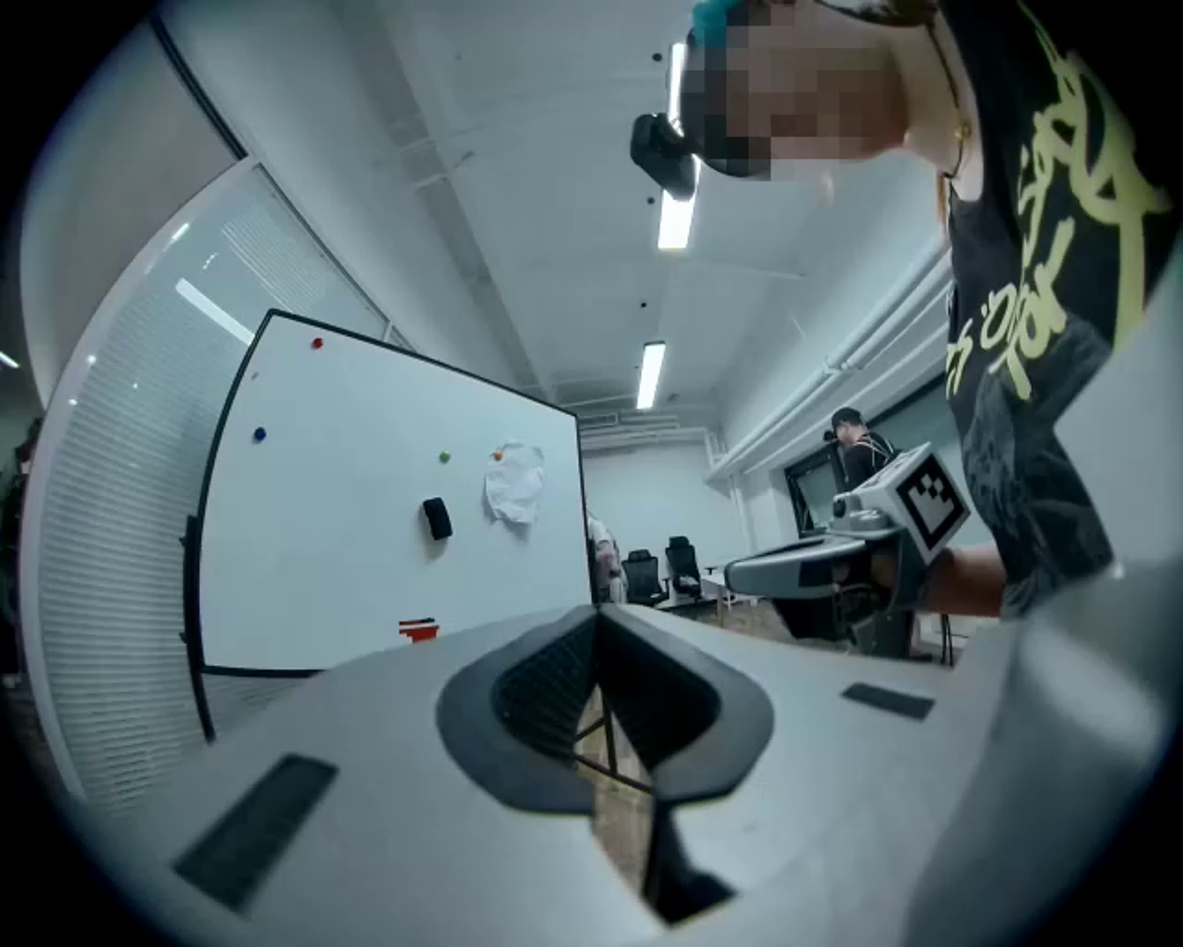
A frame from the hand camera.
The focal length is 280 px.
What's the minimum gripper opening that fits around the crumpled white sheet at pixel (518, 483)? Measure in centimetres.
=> 18.2 centimetres
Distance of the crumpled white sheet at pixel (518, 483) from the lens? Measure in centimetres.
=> 89.1 centimetres
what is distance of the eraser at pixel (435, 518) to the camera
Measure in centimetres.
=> 64.9 centimetres
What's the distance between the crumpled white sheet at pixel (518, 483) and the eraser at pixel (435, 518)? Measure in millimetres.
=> 300 millimetres
